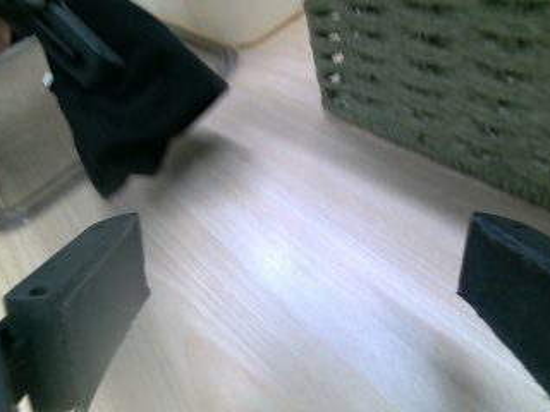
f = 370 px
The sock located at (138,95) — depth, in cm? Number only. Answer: 17.7
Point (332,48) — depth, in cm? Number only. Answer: 17.3
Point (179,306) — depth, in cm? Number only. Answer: 15.8
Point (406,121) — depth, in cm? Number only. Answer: 16.6
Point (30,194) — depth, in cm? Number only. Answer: 23.2
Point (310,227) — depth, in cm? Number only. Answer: 16.6
